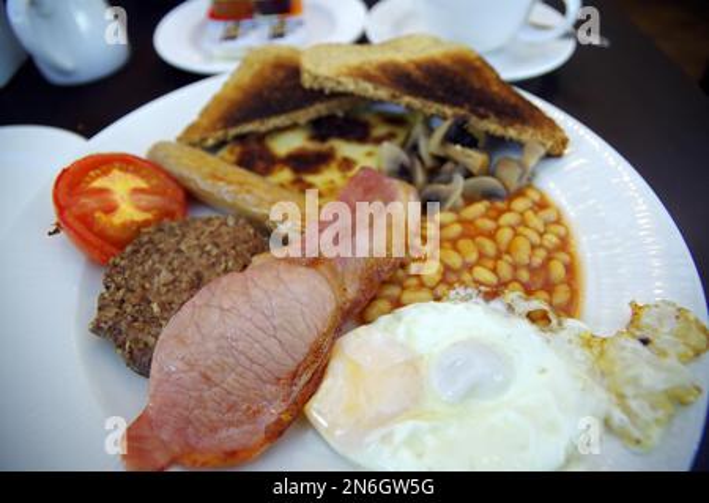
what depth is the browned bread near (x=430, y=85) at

35.3 cm.

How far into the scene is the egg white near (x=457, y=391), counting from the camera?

24.6 cm.

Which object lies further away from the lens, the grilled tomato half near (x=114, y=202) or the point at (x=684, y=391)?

The grilled tomato half near (x=114, y=202).

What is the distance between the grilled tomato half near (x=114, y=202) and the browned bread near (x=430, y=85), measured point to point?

14.9 cm.

